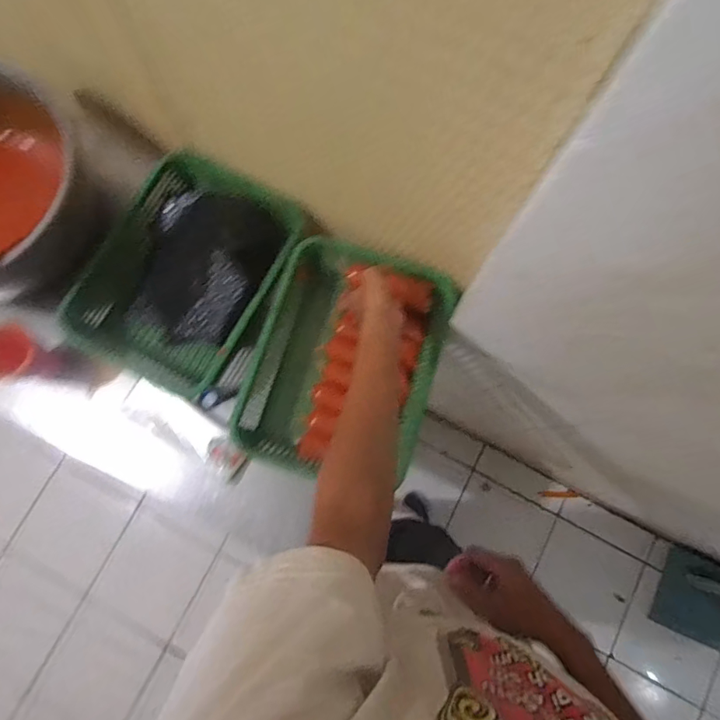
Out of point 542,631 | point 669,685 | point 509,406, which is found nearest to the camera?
point 542,631

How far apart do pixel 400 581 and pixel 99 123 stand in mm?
894

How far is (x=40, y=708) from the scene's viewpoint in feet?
4.500

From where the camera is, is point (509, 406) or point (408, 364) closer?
point (408, 364)

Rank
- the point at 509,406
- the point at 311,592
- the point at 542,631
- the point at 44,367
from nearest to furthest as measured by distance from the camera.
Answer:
the point at 311,592 → the point at 542,631 → the point at 44,367 → the point at 509,406

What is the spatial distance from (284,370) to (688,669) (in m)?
1.643

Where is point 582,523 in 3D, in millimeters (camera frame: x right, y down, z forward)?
(733, 539, 1525)

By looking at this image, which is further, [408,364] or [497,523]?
[497,523]

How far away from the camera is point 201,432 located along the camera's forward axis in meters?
0.726

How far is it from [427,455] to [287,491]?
2.882ft

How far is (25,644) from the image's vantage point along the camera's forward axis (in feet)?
5.117

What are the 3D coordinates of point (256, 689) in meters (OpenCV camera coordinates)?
(-0.051, 0.161, 0.227)

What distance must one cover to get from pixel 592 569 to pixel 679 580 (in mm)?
256

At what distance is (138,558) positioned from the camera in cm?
154.1

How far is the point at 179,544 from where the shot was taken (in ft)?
5.092

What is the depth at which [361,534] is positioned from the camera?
0.380 meters

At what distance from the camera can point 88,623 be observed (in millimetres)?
1478

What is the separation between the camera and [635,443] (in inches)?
30.89

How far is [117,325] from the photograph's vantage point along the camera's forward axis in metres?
0.758

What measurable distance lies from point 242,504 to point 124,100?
0.639 m

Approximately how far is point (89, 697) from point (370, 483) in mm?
1595

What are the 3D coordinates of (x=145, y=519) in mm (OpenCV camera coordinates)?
(-716, 534, 1548)
